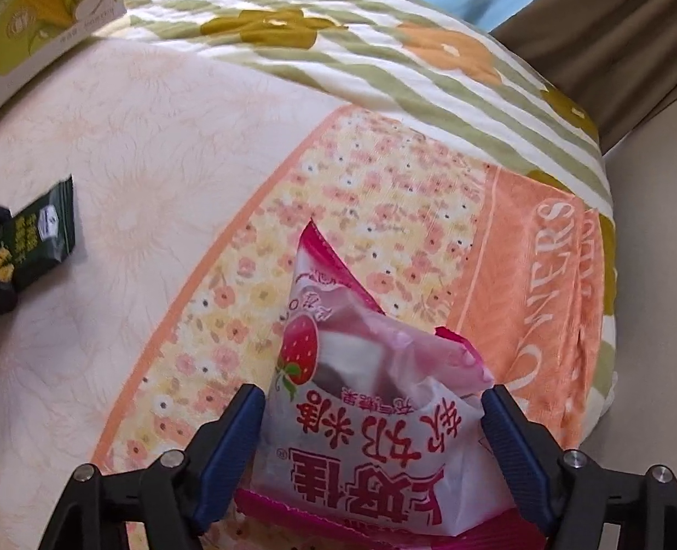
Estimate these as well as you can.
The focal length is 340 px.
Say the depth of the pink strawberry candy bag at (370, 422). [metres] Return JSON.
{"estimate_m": 0.083}
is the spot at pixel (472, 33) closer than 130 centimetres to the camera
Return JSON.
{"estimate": true}
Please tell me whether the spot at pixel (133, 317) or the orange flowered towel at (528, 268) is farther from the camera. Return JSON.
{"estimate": "orange flowered towel at (528, 268)"}
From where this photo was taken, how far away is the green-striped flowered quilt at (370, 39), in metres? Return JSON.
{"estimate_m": 0.586}
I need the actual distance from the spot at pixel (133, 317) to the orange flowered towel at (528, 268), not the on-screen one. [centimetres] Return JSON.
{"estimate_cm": 19.4}
